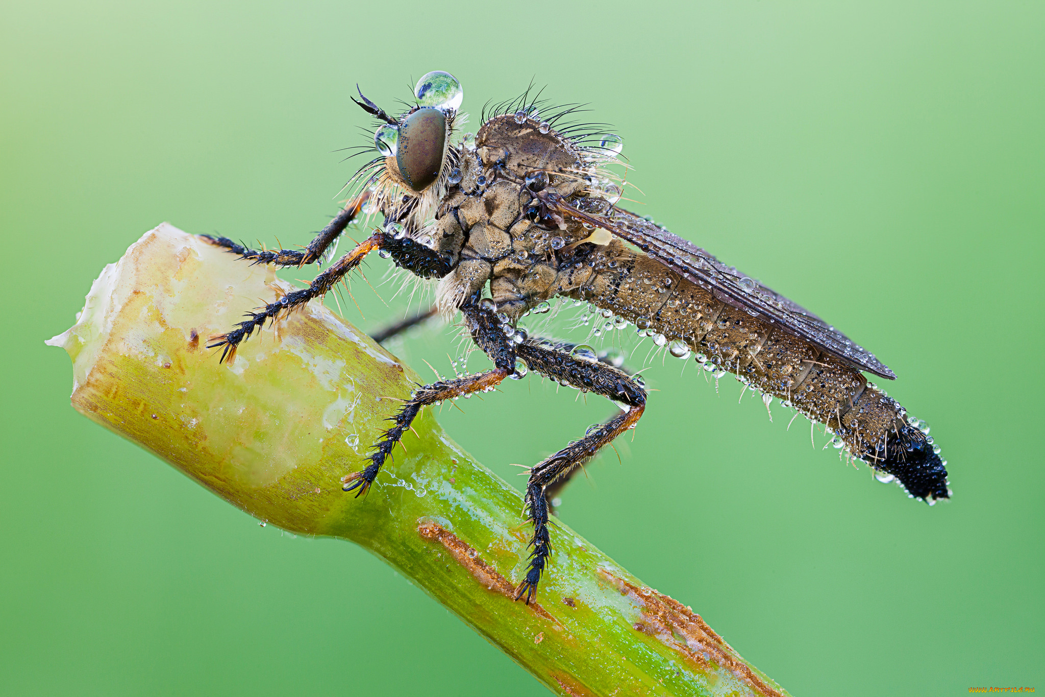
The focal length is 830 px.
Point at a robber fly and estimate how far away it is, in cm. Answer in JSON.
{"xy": [595, 254], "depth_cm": 2.0}
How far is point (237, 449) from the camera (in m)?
0.012
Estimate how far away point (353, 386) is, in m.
0.013
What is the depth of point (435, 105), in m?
0.019
